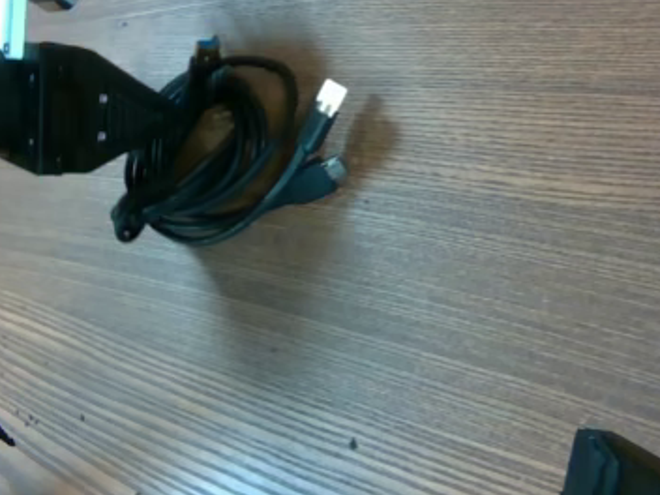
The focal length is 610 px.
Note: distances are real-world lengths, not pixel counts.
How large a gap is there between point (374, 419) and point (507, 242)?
0.113 metres

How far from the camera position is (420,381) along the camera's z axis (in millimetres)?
310

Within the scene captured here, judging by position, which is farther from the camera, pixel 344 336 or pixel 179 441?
pixel 179 441

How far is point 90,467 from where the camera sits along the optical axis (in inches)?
16.30

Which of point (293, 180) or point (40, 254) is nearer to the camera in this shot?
point (293, 180)

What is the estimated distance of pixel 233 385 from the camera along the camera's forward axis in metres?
0.363

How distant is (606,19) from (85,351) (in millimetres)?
377

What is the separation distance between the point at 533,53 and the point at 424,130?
6.2 centimetres

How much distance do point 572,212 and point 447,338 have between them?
83mm

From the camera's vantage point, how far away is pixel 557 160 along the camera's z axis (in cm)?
28.7

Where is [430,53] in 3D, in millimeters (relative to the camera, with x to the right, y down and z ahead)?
(52, -101, 319)

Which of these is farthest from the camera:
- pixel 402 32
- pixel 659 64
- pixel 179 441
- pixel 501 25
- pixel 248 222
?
pixel 179 441

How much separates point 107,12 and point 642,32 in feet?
1.164

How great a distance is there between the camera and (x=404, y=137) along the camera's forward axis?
32.3 centimetres

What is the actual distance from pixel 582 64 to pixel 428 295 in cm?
13.0

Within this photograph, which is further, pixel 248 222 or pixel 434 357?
pixel 248 222

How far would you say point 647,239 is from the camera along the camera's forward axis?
268mm

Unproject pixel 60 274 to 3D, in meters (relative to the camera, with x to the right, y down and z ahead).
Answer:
(-0.201, 0.020, 0.441)

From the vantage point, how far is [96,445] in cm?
41.2

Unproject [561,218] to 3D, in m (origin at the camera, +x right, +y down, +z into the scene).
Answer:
(0.105, -0.013, 0.284)

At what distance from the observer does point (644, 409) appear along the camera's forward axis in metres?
0.265

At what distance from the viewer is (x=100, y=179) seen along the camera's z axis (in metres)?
0.429

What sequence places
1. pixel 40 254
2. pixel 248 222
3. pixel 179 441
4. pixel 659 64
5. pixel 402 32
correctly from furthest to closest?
1. pixel 40 254
2. pixel 179 441
3. pixel 248 222
4. pixel 402 32
5. pixel 659 64
